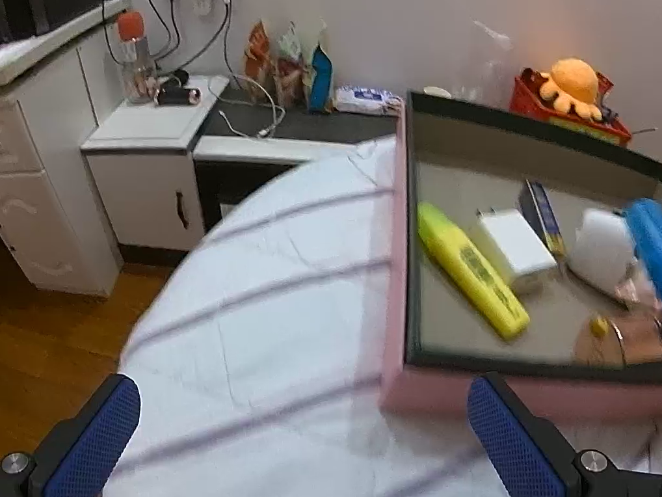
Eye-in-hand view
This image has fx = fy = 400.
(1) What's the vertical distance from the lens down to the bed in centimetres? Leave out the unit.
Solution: 19
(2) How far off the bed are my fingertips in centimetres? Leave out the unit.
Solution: 7
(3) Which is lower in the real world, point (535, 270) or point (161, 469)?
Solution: point (161, 469)
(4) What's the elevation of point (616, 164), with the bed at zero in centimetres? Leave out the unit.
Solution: 4
